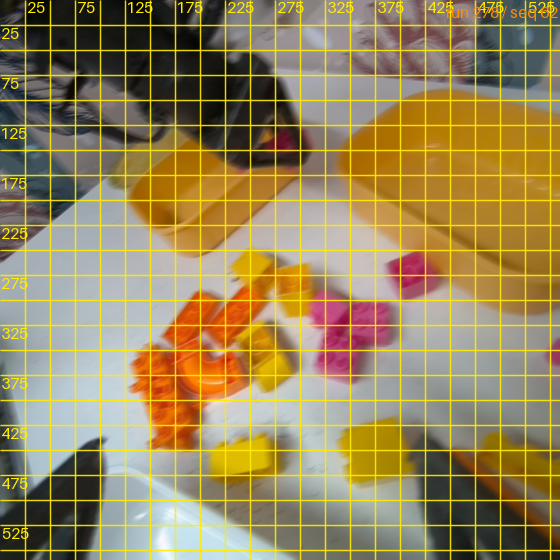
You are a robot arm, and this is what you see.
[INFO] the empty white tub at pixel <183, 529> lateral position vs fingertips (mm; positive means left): 59
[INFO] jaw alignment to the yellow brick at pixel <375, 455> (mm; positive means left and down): (-78, 108)
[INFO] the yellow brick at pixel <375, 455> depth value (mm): 210
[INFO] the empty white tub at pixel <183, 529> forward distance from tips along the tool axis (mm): 75
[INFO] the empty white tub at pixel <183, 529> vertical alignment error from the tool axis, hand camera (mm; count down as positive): 191
